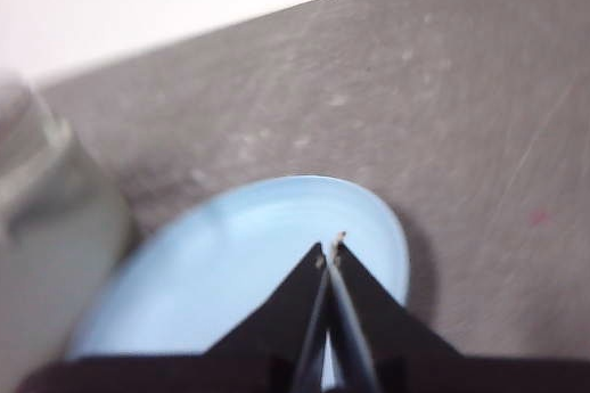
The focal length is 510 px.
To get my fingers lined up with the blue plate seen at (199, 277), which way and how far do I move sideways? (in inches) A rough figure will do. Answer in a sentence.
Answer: The left/right gap between the gripper fingers and the blue plate measures 3 inches left.
